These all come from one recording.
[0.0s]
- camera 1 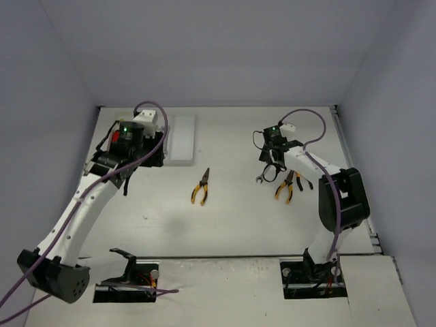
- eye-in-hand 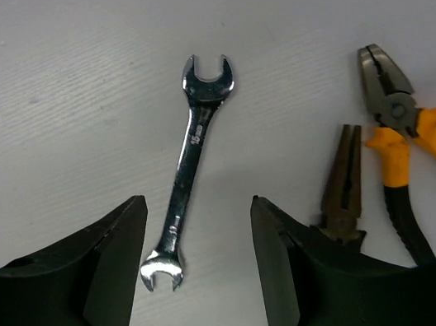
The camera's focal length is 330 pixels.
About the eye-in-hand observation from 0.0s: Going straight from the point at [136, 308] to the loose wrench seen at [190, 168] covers 4.1 inches.
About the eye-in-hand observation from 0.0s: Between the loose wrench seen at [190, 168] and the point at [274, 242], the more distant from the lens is the loose wrench seen at [190, 168].
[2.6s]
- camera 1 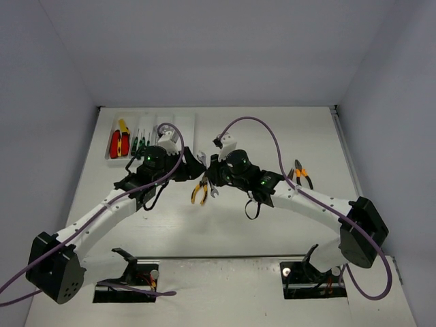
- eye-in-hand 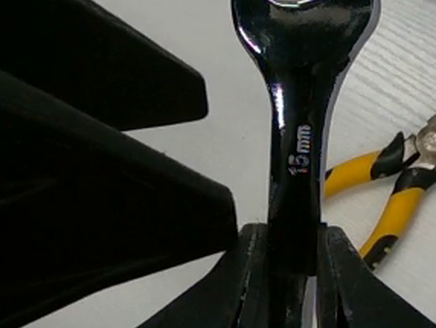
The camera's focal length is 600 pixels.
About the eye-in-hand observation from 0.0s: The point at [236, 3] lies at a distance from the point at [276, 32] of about 1.1 inches.
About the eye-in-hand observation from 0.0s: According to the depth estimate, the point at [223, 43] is 7.5 inches from the camera.
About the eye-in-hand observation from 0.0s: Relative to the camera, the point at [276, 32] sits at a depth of 7.5 inches.
